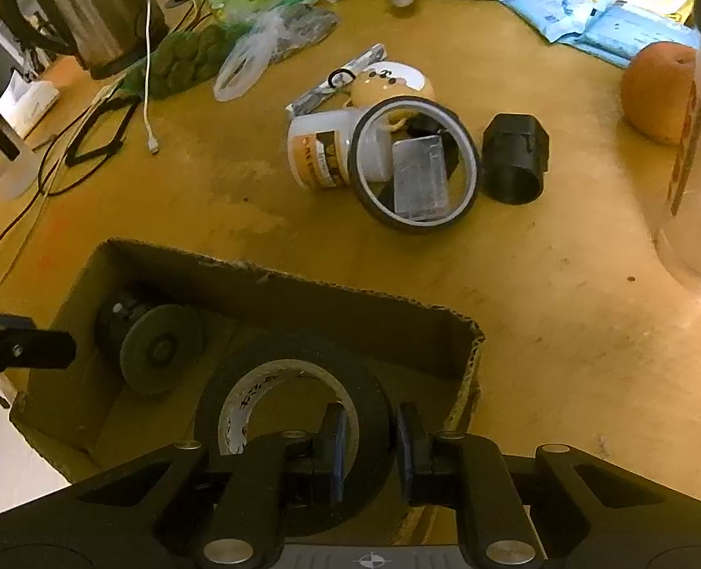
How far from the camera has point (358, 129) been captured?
287 mm

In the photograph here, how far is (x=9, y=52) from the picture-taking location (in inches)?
70.42

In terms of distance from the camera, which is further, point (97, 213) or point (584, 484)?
point (97, 213)

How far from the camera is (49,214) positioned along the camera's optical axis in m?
0.464

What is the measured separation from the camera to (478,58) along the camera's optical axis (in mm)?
403

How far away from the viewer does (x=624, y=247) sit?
0.264 m

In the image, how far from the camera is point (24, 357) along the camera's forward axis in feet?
0.566

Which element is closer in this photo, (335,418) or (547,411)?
(335,418)

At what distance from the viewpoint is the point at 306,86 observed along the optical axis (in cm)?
44.4

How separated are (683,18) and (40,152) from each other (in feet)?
2.621

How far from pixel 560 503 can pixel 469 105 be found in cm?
35.7

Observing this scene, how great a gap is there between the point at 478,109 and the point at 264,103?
0.208 meters

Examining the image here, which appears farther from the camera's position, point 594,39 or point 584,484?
point 594,39

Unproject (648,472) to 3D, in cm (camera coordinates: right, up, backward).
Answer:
(14.8, -9.4, -19.4)

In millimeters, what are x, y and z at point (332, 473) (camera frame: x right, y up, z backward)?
(-4, -38, -93)

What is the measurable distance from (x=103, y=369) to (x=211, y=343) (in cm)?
7.8

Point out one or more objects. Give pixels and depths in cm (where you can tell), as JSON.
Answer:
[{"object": "black tape roll", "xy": [294, 398], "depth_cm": 24.9}, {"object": "small black cap", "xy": [515, 161], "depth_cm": 27.5}, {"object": "thin tape ring", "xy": [415, 168]}]

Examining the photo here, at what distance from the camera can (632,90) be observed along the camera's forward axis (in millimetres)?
286
